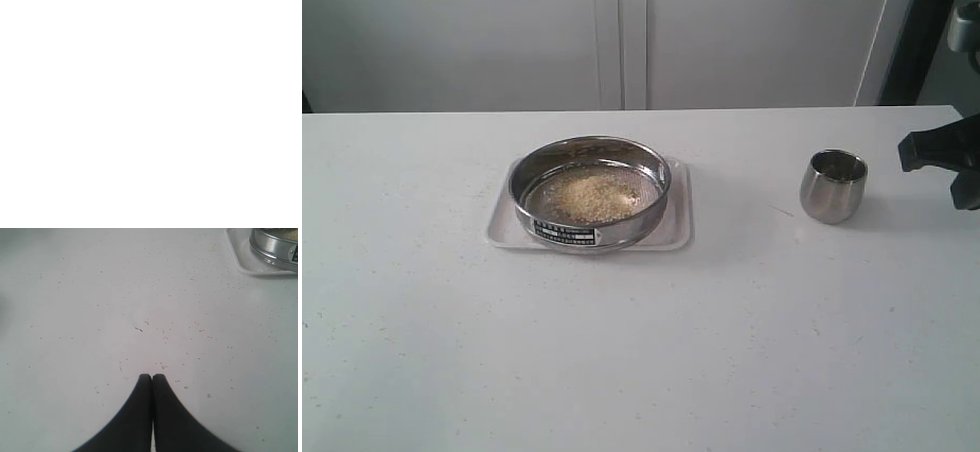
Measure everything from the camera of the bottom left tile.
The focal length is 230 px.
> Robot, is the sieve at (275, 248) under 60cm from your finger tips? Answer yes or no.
Yes.
